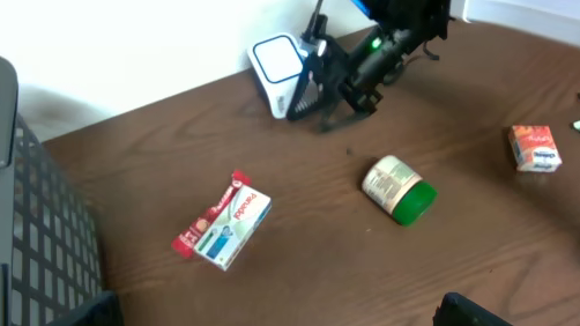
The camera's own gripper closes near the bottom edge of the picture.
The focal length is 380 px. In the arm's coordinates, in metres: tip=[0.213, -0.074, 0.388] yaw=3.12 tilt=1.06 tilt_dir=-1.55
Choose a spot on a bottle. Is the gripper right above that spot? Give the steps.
Bottle: at (394, 186)
Where the gripper would land: below the image
Gap right in the image ≈ 0.140 m
Gap up in the image ≈ 0.257 m
Image right, in the arm's axes = (cos(yaw), sin(yaw)) = (cos(3.12), sin(3.12)) = (-1.000, 0.022)
Image up, in the arm's axes = (-sin(yaw), cos(yaw)) = (-0.022, -1.000)
Move = gap right × image right + gap up × image up = 0.140 × (-1.000, 0.022) + 0.257 × (-0.022, -1.000) = (-0.146, -0.254) m
Goal = tip + move = (0.213, -0.074) + (-0.146, -0.254) = (0.067, -0.328) m
Distance to move = √((-0.146)² + (-0.254)²) = 0.293 m
Lined up (within 0.02 m)? 0.293 ≥ 0.02, so no
